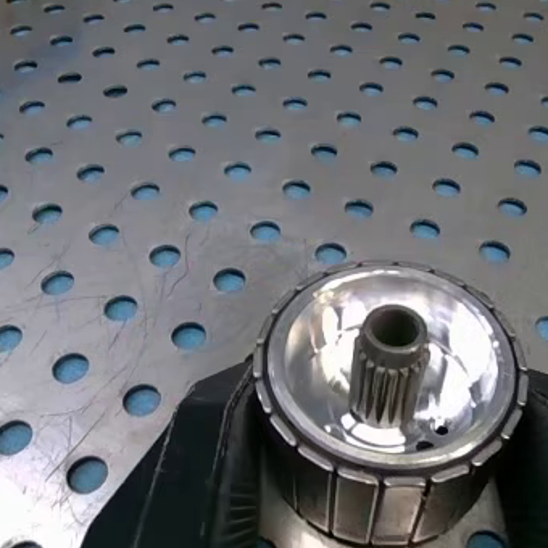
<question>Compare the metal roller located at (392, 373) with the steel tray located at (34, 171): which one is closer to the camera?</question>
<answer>metal roller</answer>
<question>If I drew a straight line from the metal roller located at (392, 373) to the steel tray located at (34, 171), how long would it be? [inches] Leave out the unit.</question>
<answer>4.2</answer>
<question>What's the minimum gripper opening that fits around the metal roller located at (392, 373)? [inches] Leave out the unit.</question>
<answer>1.4</answer>
